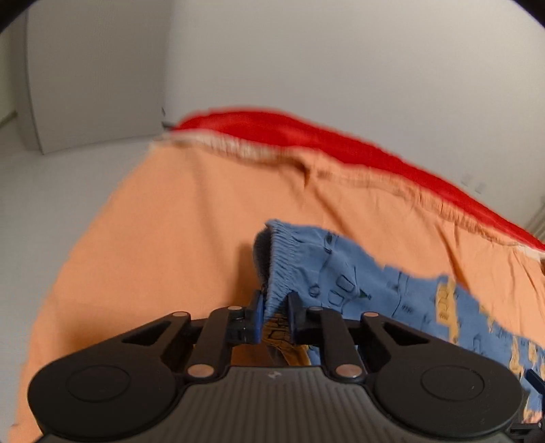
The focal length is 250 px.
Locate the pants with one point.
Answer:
(391, 292)

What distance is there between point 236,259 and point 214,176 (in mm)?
117

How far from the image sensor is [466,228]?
40.9 cm

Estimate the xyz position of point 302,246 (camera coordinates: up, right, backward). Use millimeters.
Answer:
(-8, 18, -180)

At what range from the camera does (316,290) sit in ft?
0.56

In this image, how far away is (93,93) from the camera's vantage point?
0.87 metres

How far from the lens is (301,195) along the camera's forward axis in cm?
31.9

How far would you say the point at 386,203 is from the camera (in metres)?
0.37

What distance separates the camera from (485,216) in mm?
482

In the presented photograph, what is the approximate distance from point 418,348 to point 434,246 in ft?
1.11

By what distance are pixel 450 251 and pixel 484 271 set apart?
0.327ft

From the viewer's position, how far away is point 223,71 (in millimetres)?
1062

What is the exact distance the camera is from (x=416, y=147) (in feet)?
4.12

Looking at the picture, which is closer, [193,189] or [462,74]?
[193,189]

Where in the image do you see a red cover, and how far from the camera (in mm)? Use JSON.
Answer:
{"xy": [340, 143], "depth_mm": 443}

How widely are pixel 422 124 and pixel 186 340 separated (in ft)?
4.93

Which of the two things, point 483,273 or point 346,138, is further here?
point 346,138

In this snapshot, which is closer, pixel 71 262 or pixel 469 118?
pixel 71 262

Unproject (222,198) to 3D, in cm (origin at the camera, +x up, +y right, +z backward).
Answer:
(4.0, -6.0, -26.9)

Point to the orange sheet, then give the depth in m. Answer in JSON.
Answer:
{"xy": [163, 232], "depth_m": 0.216}
